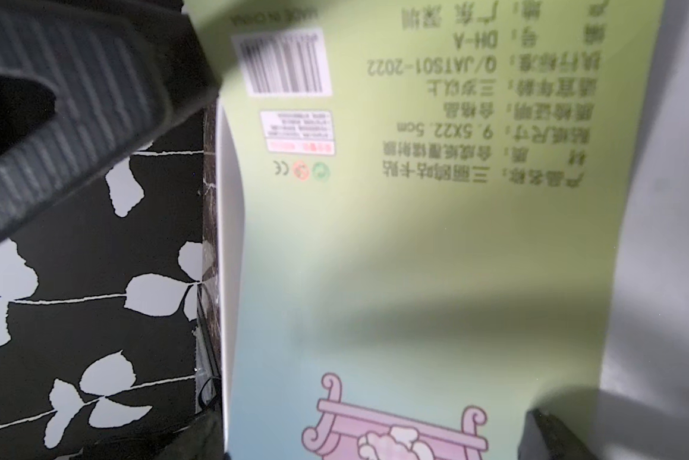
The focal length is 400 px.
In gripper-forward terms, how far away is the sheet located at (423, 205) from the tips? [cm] 1.0 cm
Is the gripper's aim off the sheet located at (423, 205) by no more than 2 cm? no
